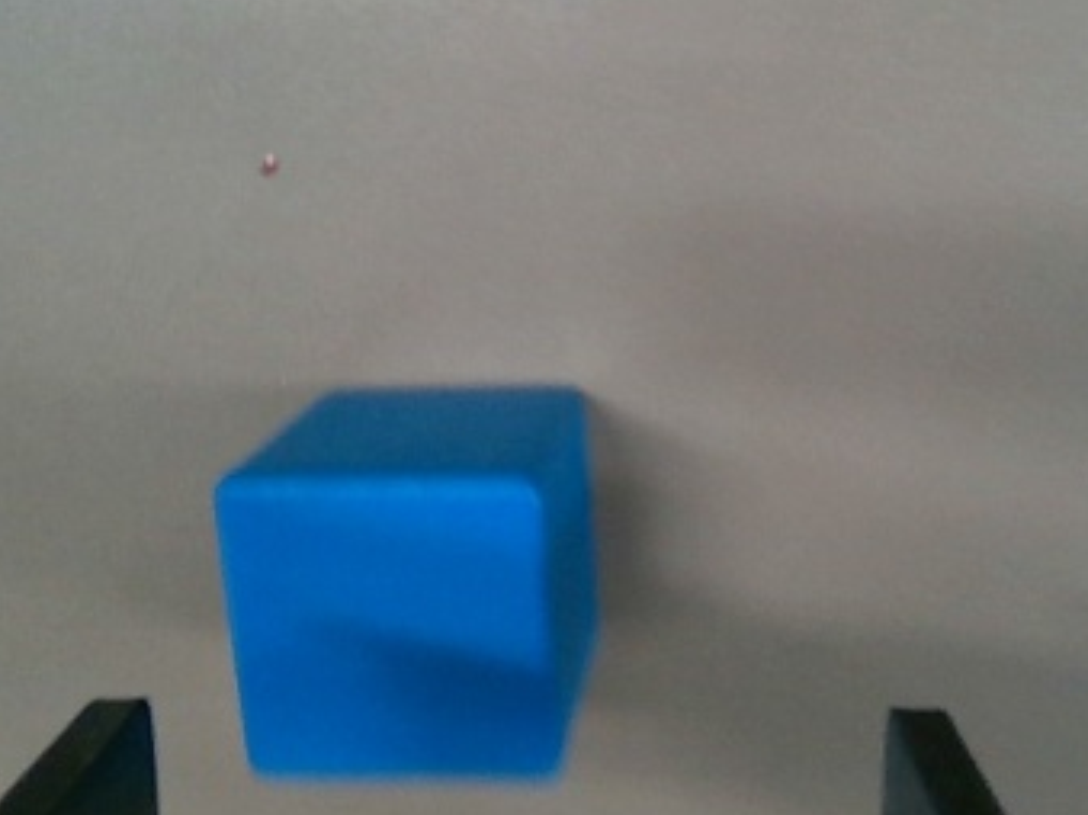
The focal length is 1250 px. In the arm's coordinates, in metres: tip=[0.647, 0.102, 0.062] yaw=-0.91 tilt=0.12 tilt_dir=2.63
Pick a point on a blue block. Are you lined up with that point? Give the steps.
Blue block: at (409, 588)
Going straight down, the gripper lands at: (556, 667)
Error right in the image ≈ -0.021 m
Error up in the image ≈ 0.012 m
Image right, in the arm's axes = (cos(yaw), sin(yaw)) = (cos(-0.91), sin(-0.91)) = (0.614, -0.790)
Image up, in the arm's axes = (-sin(yaw), cos(yaw)) = (0.790, 0.614)
Move = error right × image right + error up × image up = -0.021 × (0.614, -0.790) + 0.012 × (0.790, 0.614) = (-0.003, 0.024) m
Target = tip + move = (0.647, 0.102) + (-0.003, 0.024) = (0.644, 0.126) m
Distance to move = √((-0.003)² + 0.024²) = 0.024 m
Lined up (within 0.02 m)? 0.024 ≥ 0.02, so no
